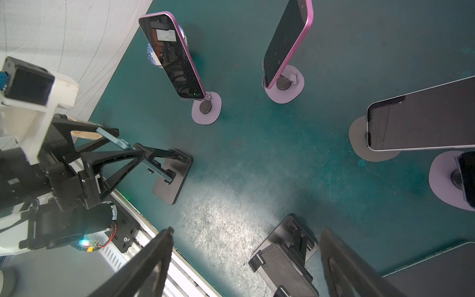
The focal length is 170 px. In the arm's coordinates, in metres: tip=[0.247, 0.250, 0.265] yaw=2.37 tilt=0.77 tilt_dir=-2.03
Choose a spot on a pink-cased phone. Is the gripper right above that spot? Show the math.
Pink-cased phone: at (309, 22)
Where the gripper would land: (281, 206)
Offset right in the image: about 0.059 m
Offset up in the image: about 0.213 m
Image right, in the arm's axes = (cos(yaw), sin(yaw)) = (cos(2.37), sin(2.37)) = (-0.717, 0.697)
Image up, in the arm's axes = (-sin(yaw), cos(yaw)) = (-0.697, -0.717)
Move = offset right * image right + offset up * image up = 0.059 * (-0.717, 0.697) + 0.213 * (-0.697, -0.717) = (-0.191, -0.112) m
New position = tip + move = (0.247, 0.250) + (-0.191, -0.112) = (0.056, 0.138) m
Length of the move = sqrt((-0.191)^2 + (-0.112)^2) = 0.221 m
Lined up (within 0.02 m)? 0.221 >= 0.02, so no
